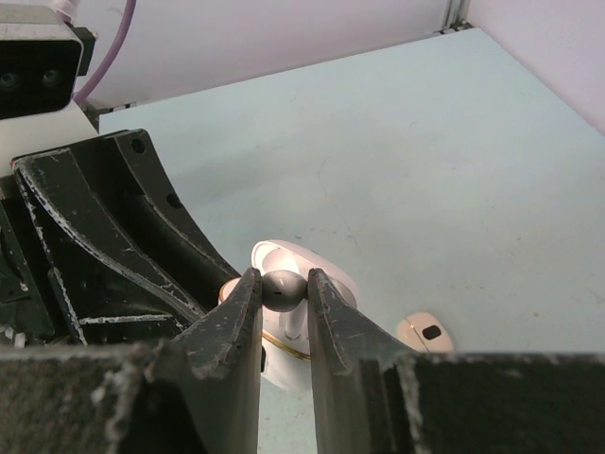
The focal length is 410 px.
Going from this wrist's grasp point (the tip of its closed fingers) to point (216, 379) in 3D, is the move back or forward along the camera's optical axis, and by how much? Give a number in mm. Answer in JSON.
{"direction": "back", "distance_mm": 92}

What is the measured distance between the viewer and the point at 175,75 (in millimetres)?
752

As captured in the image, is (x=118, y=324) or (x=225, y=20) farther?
(x=225, y=20)

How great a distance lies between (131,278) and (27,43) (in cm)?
10.2

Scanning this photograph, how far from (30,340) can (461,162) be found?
57.9 cm

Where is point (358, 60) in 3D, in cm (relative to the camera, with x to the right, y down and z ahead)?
(10.1, -30.0, 73.4)

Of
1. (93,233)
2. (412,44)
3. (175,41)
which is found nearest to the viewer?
(93,233)

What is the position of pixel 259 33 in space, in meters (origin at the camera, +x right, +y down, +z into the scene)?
(-0.079, -0.355, 0.742)

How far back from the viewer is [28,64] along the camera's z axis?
161 millimetres

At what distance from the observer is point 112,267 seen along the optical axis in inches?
6.54

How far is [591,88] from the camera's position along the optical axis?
592mm

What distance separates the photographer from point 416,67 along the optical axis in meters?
0.710

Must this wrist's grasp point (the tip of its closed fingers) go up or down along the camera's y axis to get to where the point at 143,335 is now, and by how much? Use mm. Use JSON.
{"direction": "down", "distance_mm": 30}

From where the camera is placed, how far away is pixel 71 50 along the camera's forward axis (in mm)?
171

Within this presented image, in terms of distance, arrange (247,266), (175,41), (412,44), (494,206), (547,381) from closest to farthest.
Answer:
(547,381)
(247,266)
(494,206)
(175,41)
(412,44)

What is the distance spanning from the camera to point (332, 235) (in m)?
0.505

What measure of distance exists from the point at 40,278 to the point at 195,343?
0.460ft

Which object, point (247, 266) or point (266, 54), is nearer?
point (247, 266)

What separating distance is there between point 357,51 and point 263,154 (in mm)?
385

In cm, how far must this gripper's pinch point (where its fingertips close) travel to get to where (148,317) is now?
7.0

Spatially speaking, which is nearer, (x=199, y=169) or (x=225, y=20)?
(x=199, y=169)

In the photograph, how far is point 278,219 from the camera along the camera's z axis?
52.4 cm

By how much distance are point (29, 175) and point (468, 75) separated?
0.698m

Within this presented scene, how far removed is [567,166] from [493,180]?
0.339 ft

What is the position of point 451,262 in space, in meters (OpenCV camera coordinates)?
(0.171, 0.041, 0.474)

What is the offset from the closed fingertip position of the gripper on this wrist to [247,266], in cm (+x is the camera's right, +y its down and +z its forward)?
(-6.0, 2.9, 33.5)

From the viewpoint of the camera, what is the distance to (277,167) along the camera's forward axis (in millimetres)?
580
